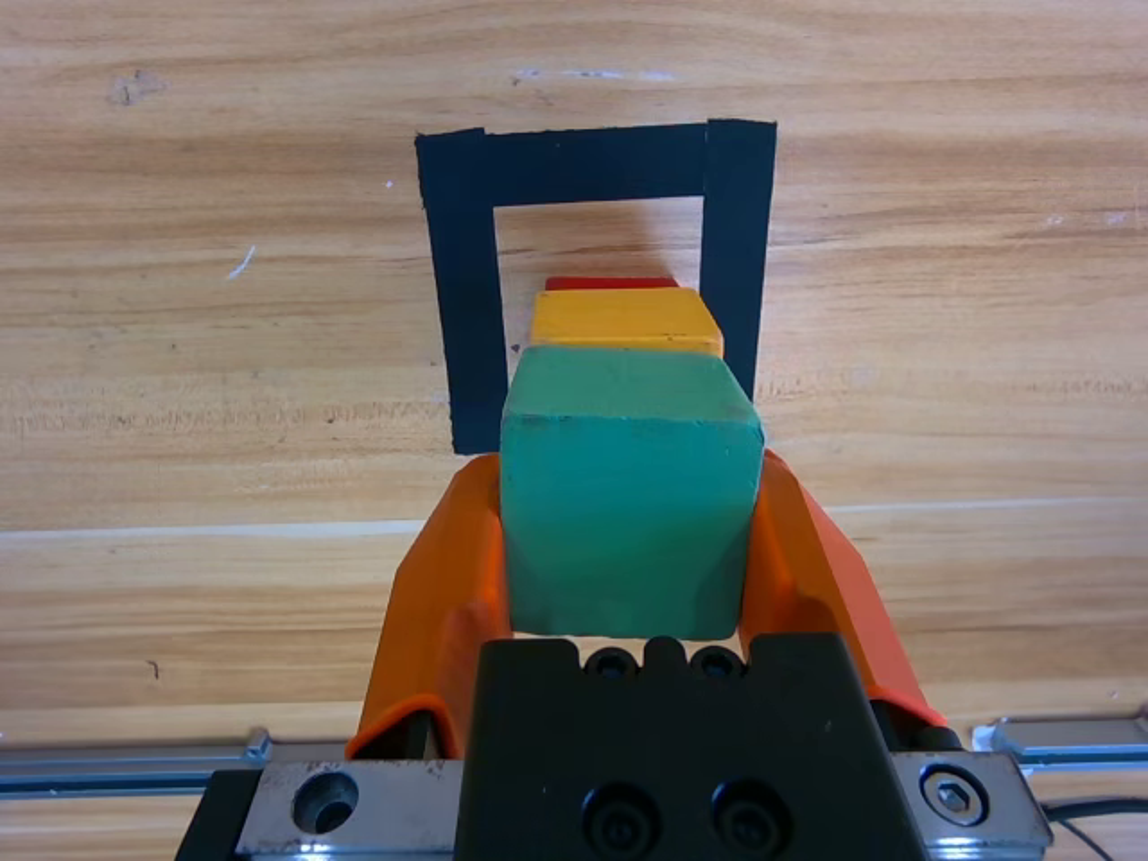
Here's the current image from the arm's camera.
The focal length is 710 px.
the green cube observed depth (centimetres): 11.3
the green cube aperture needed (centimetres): 4.0
